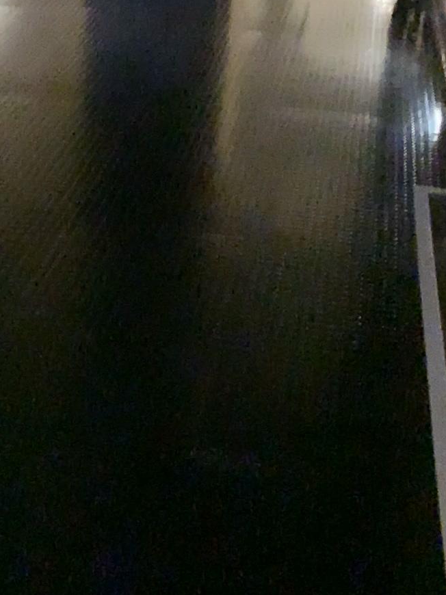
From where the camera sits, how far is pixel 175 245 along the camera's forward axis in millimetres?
3498

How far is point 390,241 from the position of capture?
3707mm

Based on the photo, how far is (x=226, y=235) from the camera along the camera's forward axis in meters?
3.60

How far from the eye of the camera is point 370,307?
326 centimetres

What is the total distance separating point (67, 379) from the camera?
280 cm

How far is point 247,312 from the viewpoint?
10.4 feet

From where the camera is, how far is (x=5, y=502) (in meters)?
2.37
